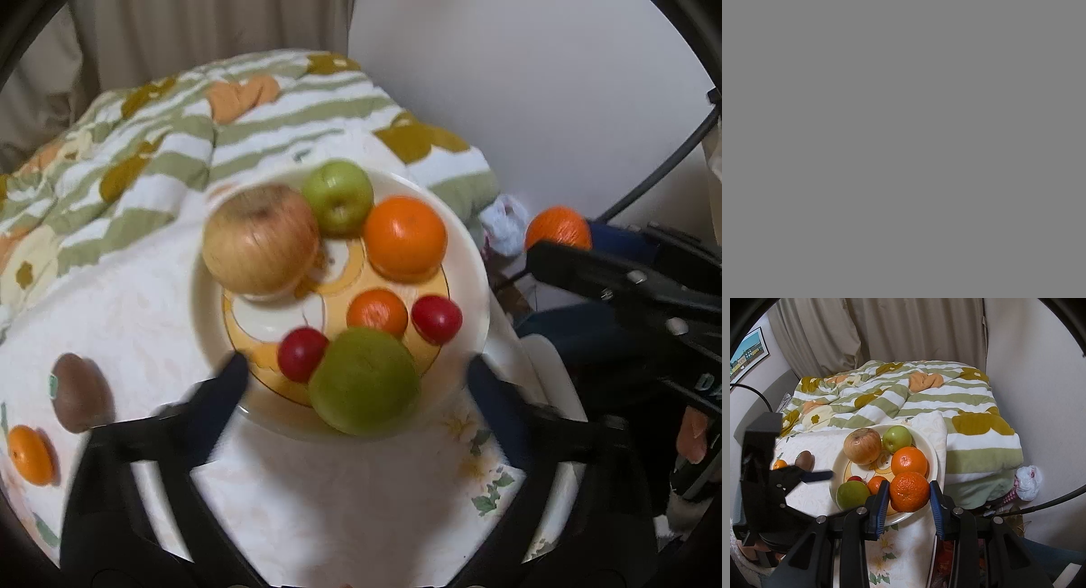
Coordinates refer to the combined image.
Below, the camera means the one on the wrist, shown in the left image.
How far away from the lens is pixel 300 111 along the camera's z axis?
0.585 metres

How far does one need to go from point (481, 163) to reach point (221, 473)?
543 mm

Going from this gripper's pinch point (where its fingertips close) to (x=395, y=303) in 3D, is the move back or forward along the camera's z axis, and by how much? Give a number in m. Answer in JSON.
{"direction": "forward", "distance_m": 0.031}

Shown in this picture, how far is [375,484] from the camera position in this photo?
14.1 cm

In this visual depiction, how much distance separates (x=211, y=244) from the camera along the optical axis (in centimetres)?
13.5

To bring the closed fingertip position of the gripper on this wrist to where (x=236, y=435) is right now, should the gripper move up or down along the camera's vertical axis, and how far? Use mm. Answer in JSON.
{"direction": "down", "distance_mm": 66}

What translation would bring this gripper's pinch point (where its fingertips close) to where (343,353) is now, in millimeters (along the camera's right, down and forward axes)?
(-7, -2, -12)

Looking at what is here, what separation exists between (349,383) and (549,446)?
81 millimetres

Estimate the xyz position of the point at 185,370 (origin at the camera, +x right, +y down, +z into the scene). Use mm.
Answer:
(-119, 64, 155)

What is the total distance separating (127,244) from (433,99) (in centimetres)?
86.3

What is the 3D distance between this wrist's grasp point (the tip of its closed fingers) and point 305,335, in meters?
0.036

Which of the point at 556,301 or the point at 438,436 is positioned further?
the point at 556,301

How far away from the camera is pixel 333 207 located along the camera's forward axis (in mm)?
182

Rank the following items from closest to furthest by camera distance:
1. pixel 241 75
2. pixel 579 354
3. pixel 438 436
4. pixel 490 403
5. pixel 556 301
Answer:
pixel 490 403, pixel 438 436, pixel 579 354, pixel 556 301, pixel 241 75

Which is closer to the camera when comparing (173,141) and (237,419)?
(237,419)

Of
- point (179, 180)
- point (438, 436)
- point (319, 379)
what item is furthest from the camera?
point (179, 180)

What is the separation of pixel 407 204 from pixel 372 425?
13.3cm

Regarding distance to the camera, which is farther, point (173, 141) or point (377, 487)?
point (173, 141)

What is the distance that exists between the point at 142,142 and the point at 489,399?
0.790 m

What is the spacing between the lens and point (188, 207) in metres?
0.417

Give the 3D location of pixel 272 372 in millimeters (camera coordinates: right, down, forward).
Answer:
(-54, 59, 160)

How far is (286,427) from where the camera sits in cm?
12.3

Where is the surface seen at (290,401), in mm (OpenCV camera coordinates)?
(-41, 75, 153)

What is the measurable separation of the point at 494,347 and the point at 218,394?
0.184m

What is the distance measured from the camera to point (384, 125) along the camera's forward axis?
56.8 cm

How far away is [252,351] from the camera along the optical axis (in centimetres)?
16.4

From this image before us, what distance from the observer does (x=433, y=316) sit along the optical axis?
168mm
